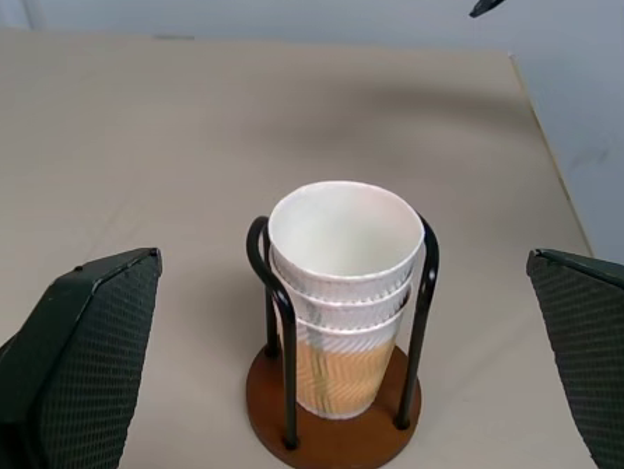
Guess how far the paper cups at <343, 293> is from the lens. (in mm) Estimated at 235mm.
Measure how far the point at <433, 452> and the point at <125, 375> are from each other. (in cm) They're about 26.1cm apart.
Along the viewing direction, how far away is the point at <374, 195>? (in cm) 27.8cm.
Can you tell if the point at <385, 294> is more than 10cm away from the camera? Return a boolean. true
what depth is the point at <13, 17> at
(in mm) The camera is 878mm from the point at <13, 17>.
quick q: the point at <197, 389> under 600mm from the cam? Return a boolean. true
